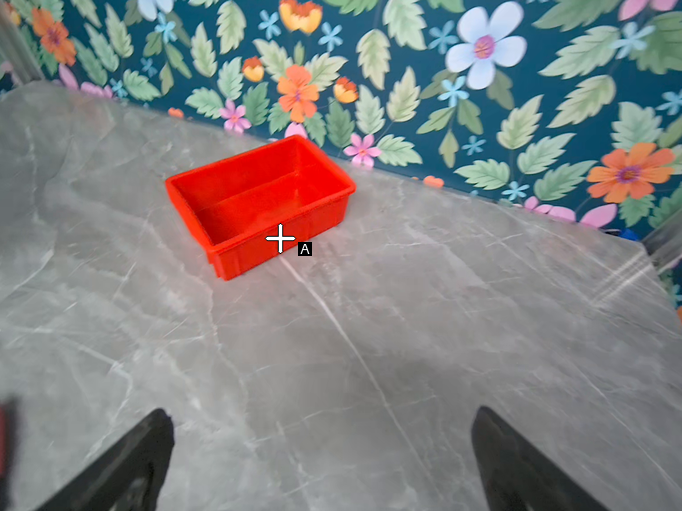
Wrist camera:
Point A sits 27 centimeters from the gripper's fingertips.
